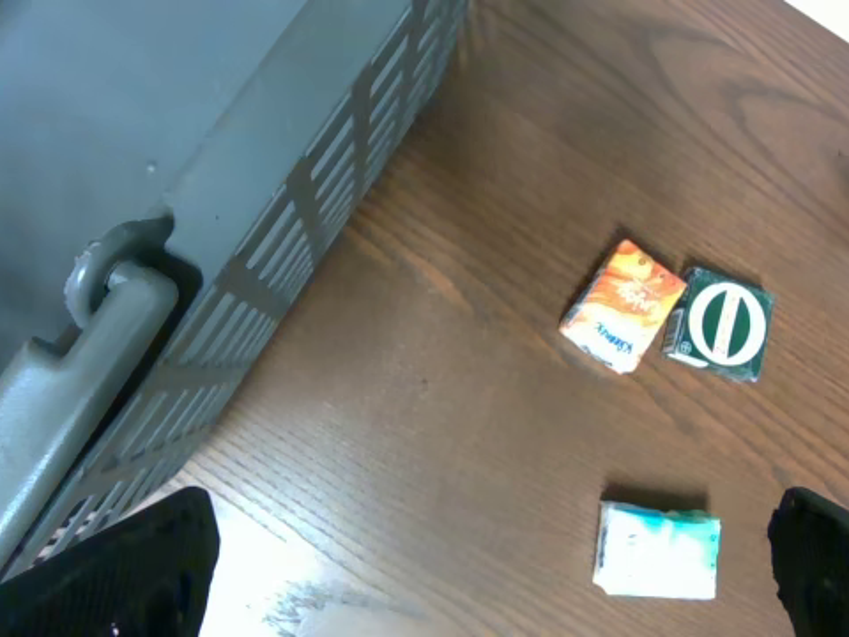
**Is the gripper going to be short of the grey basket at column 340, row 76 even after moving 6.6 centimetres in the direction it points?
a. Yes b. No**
a.

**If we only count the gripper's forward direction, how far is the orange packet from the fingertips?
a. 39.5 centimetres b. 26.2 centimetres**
b.

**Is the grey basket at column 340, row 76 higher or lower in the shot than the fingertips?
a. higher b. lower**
a.

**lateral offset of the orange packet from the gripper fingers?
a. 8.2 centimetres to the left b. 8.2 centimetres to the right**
b.

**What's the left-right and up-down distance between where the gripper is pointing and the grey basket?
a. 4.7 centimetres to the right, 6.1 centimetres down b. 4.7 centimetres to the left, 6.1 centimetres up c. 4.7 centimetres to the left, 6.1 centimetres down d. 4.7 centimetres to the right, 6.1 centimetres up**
b.

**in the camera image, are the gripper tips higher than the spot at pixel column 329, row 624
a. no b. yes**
b.

